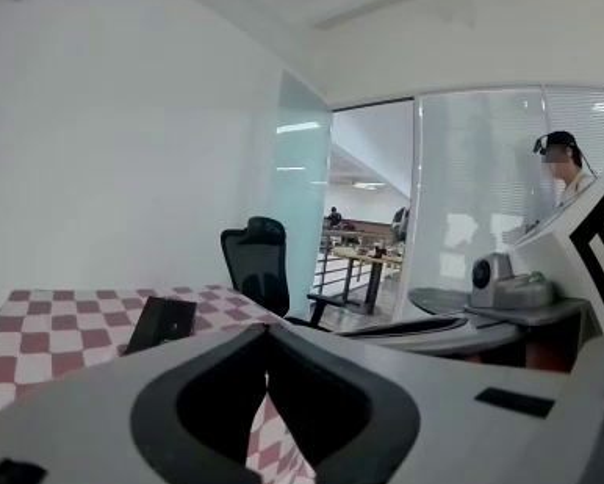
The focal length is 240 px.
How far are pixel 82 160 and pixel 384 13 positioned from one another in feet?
10.15

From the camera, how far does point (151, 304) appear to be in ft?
1.54

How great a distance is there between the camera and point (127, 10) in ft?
2.36

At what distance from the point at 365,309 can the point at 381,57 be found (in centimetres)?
297.8

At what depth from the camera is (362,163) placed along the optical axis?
2.49 m

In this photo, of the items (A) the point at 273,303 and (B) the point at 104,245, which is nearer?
(B) the point at 104,245

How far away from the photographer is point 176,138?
1195 mm

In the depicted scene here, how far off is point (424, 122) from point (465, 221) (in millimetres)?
912

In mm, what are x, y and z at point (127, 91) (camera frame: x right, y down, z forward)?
(-925, -797, 895)

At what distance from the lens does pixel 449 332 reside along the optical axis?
0.368 ft

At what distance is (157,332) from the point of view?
42.1 cm

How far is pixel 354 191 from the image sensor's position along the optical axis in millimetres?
3086

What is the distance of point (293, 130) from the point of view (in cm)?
195.3

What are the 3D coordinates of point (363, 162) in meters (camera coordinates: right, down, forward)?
(0.691, -0.855, 2.477)

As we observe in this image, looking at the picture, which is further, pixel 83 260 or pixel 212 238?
pixel 212 238

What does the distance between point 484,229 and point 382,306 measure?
1756 mm

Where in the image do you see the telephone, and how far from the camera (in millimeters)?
[158,323], 440 millimeters

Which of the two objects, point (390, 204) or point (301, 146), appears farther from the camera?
point (390, 204)

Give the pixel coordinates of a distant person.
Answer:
(562,169)

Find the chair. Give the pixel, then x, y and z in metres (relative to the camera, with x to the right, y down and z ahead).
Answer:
[255,251], at (-0.280, 0.061, 1.431)
